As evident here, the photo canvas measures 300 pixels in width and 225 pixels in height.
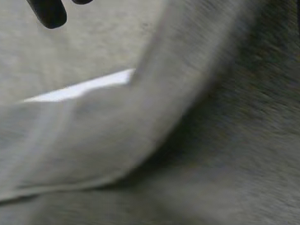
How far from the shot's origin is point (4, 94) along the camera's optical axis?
0.556 metres

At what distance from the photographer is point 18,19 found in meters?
0.546

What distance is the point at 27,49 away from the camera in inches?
22.05

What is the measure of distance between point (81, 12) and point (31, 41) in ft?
0.329

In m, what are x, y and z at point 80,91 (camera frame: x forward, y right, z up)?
(0.574, -0.119, 0.037)

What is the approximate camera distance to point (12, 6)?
21.16 inches

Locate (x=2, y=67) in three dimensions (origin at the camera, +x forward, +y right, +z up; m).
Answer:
(0.547, -0.238, 0.073)

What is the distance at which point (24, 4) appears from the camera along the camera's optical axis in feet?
1.789

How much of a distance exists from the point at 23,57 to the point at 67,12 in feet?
0.356

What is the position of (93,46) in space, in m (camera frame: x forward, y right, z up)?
(0.615, -0.104, 0.123)

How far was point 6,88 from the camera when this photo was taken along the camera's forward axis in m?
0.556

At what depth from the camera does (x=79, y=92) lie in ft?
1.870

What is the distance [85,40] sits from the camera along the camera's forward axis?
1.984 ft

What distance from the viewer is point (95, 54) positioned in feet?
2.029
